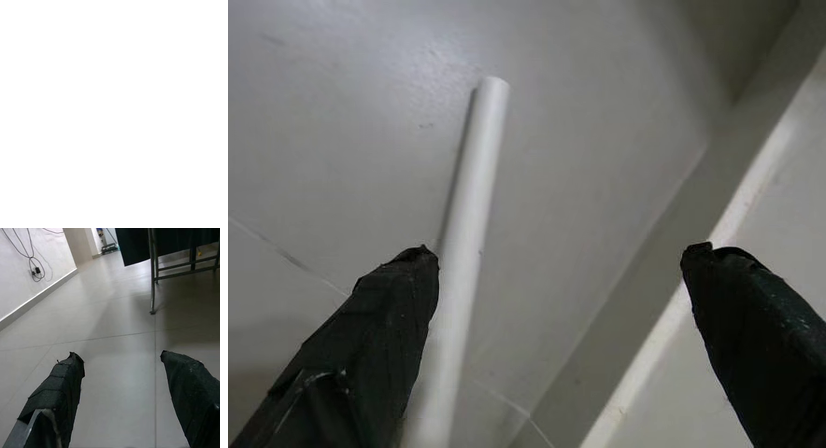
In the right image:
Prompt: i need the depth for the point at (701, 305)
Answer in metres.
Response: 0.096 m

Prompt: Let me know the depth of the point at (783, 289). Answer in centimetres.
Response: 7.5 cm

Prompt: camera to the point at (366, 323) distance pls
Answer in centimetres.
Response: 6.7 cm

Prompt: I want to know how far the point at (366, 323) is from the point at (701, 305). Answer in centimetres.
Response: 7.8 cm

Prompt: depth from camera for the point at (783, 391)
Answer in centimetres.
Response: 6.7 cm

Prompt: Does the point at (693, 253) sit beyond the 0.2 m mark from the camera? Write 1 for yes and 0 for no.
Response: 0

